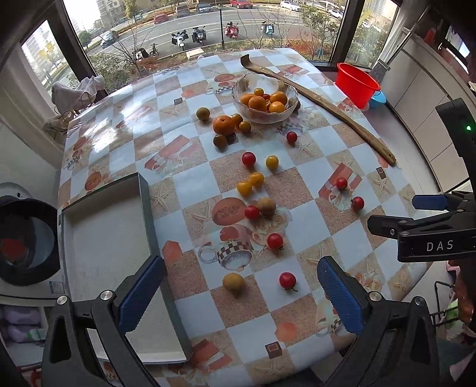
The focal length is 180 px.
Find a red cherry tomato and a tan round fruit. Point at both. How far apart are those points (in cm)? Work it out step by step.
Red cherry tomato: at (248, 159), depth ≈ 28.2 cm
Tan round fruit: at (267, 204), depth ≈ 25.5 cm
Gap in the image plane ≈ 7.5 cm
Depth gap = 28.2 − 25.5 = 2.7 cm
Distance = √(gap in the image plane² + depth gap²) = √(7.5² + 2.7²) = 8.0 cm
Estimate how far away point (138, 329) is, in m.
0.204
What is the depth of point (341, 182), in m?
0.269
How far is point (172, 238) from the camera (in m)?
0.259
